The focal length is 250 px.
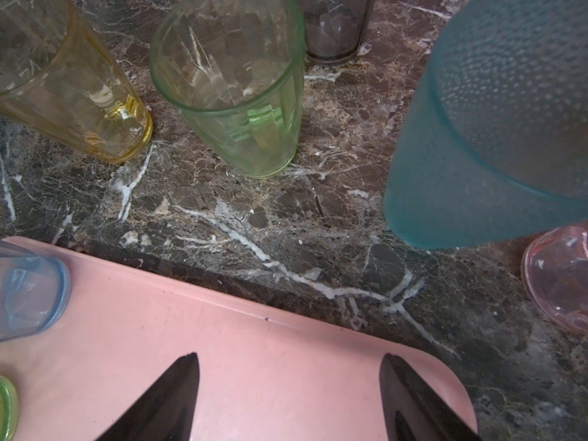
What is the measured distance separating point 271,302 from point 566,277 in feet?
0.60

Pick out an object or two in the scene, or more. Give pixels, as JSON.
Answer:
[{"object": "blue glass", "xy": [510, 133]}, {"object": "pink glass", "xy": [586, 282]}]

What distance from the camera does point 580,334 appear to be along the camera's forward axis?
15.6 cm

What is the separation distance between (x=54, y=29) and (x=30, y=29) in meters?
0.02

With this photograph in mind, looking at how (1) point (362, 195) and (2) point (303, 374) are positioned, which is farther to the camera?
(1) point (362, 195)

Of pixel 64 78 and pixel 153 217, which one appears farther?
pixel 153 217

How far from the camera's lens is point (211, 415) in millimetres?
161

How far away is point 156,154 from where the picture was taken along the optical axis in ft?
0.74

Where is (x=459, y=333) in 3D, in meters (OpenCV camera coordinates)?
(0.108, 0.070, 0.163)

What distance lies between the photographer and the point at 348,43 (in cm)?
21.5

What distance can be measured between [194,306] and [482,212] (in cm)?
18.0

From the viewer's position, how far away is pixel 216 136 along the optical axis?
13.8cm

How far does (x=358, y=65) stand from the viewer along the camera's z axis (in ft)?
0.75

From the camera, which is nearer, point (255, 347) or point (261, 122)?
point (261, 122)

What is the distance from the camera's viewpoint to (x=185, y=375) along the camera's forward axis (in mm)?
82

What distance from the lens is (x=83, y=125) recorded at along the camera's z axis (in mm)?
175

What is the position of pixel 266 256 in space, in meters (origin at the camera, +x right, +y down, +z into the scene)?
(-0.022, 0.027, 0.190)

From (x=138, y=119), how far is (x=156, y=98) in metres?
0.04
